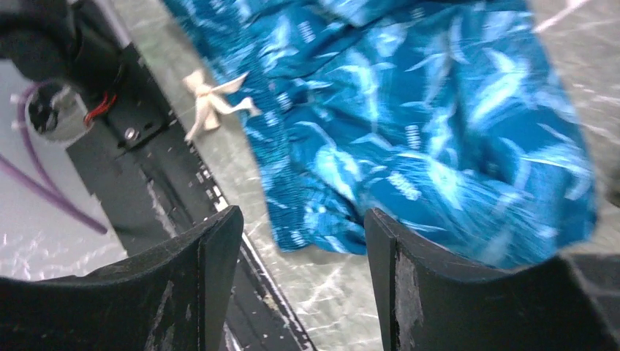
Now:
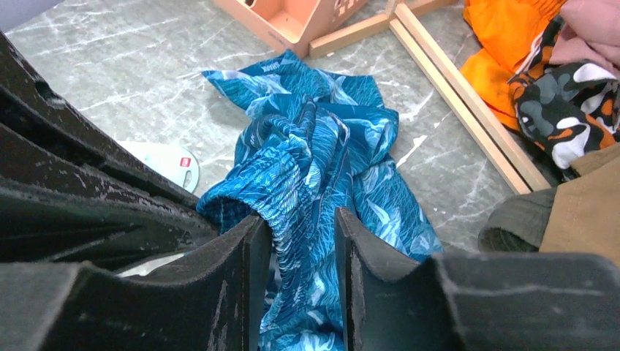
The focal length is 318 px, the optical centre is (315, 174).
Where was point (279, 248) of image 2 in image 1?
moved
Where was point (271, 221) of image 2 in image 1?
moved
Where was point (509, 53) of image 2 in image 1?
out of view
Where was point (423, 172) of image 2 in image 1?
[573, 40]
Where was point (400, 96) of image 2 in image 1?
out of view
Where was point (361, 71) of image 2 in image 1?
out of view
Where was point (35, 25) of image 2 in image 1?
out of view
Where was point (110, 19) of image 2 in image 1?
out of view
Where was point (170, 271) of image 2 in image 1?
on the gripper
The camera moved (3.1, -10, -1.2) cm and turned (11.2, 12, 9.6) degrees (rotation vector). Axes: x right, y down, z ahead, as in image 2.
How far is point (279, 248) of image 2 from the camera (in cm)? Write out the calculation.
Match in image 1: it moved, so can't triangulate
Depth ~ 13.4 cm
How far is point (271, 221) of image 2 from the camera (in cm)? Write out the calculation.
Match in image 1: it moved, so can't triangulate
Depth ~ 12.7 cm
